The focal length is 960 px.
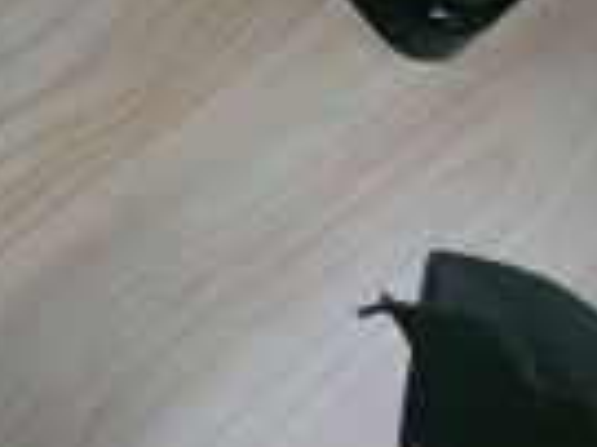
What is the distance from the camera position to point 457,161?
210 mm

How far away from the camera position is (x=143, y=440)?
169mm

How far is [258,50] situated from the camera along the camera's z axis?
199mm

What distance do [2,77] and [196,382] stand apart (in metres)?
0.068

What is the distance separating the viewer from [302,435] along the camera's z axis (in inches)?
7.15

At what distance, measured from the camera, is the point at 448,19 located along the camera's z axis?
20.3cm

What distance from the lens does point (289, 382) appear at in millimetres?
183

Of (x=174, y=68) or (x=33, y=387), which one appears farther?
(x=174, y=68)

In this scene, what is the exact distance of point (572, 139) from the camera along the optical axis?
22.2 centimetres

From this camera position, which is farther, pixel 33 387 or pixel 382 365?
pixel 382 365

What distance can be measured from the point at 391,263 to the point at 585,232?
1.75 inches

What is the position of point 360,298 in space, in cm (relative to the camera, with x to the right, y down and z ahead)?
(1.1, 1.5, 19.4)

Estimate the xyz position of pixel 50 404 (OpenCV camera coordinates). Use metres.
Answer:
(-0.043, 0.032, 0.164)

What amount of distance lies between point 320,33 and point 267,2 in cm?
1.2

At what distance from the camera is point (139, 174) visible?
182 mm

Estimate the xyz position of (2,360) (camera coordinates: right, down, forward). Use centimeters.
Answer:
(-5.2, 2.4, 16.3)

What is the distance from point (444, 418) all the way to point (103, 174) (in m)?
0.100

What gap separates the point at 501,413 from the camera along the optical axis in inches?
3.46

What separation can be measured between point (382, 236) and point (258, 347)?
0.035 m

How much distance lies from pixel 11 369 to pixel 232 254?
1.88 inches
